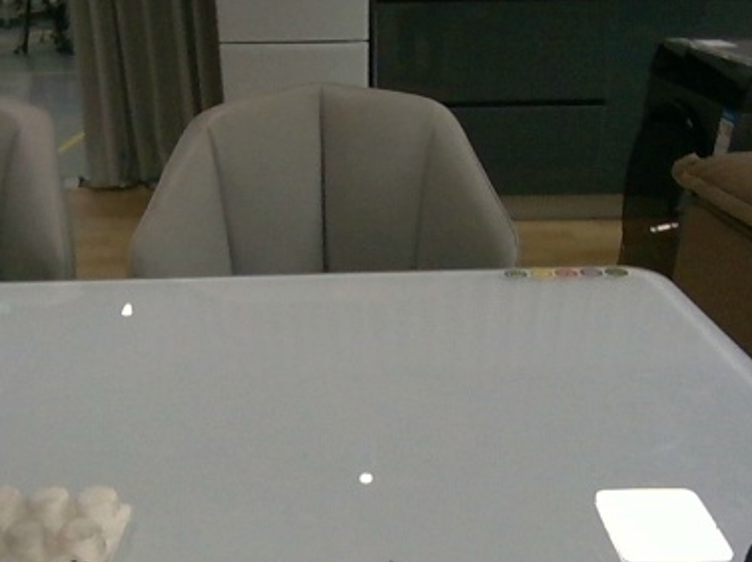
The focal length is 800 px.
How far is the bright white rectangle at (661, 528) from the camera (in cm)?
52.1
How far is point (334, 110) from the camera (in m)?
0.93
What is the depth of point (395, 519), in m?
0.53
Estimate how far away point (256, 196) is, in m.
0.94
